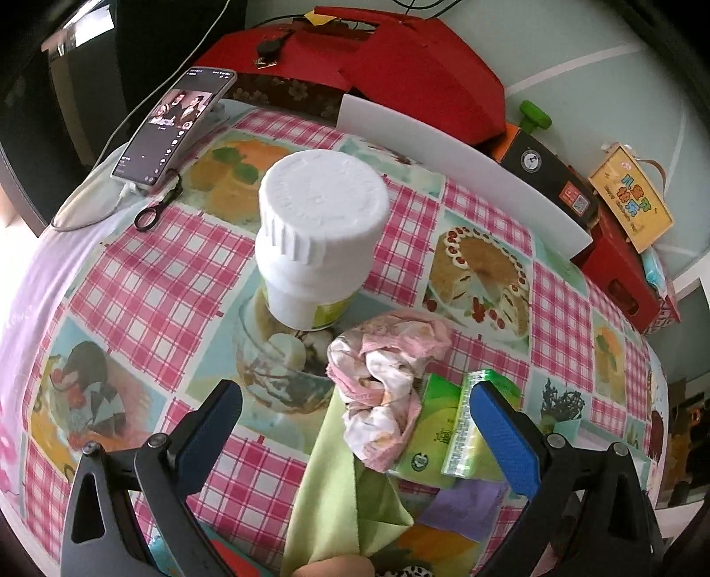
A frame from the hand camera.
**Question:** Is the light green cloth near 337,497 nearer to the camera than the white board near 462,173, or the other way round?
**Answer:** light green cloth

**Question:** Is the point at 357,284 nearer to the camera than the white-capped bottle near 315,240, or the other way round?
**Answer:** white-capped bottle near 315,240

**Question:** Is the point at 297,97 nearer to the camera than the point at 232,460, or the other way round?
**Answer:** point at 232,460

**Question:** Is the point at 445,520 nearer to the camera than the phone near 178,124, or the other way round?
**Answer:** point at 445,520

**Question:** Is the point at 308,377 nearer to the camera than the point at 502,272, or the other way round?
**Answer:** point at 308,377

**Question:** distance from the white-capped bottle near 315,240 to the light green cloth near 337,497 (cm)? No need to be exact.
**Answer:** 13

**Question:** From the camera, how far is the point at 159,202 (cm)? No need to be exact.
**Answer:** 18

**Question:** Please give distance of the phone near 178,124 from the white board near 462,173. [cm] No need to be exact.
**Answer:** 33

